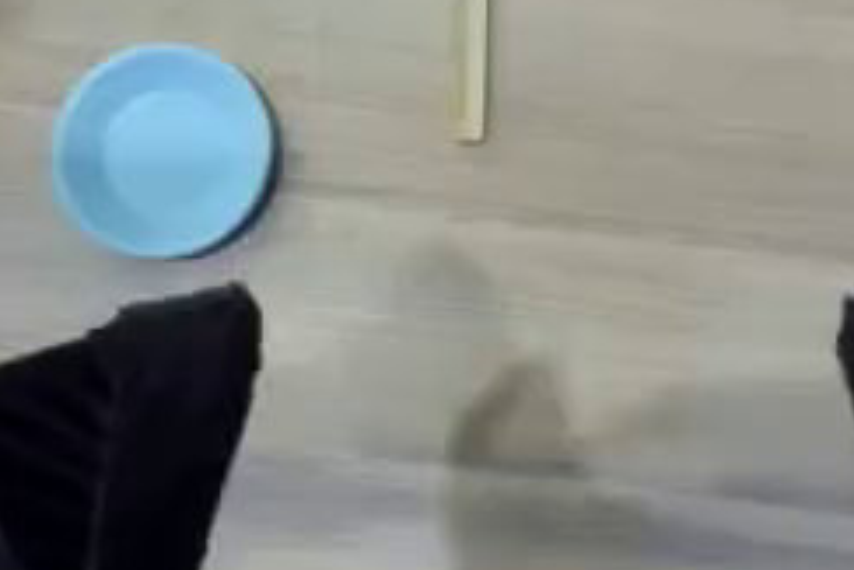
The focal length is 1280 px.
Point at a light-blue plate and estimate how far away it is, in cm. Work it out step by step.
Position in the image: (166, 134)
Edges: (54, 152), (274, 152)
Size in the image = 274 - 54 = 220 px
Physical size ≈ 7.9 cm
Distance from the camera = focal length · physical size / size in the image = 1280 · 7.9 / 220 = 46.0 cm
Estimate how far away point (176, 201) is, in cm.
46.0
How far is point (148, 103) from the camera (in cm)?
46.6
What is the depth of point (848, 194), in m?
0.464
